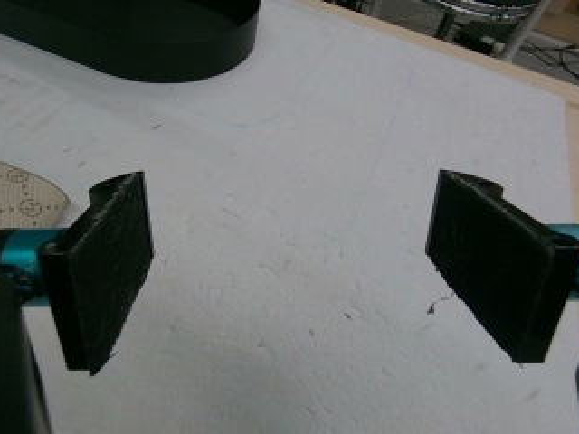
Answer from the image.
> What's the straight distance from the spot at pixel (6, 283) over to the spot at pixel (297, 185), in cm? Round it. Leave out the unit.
17
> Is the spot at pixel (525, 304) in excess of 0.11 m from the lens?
No.
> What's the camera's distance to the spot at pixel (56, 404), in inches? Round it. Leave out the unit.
5
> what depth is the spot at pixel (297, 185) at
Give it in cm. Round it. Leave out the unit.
23
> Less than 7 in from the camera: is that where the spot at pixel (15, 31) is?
No.
